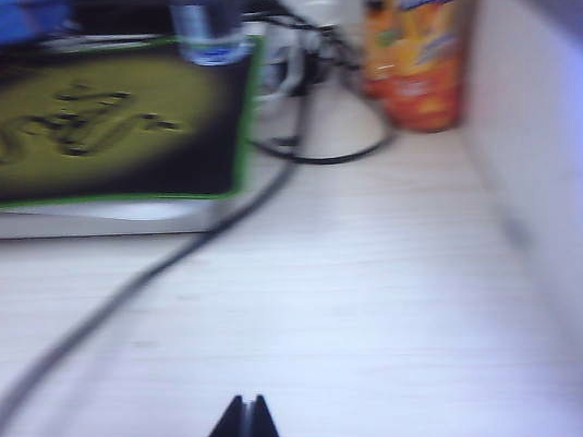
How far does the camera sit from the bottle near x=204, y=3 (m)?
Somewhere near 0.384 m.

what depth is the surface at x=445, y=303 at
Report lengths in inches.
The camera is 11.2 in from the surface at x=445, y=303.

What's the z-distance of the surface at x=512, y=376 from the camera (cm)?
The camera is 24.7 cm from the surface at x=512, y=376.

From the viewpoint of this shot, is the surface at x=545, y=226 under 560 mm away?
yes

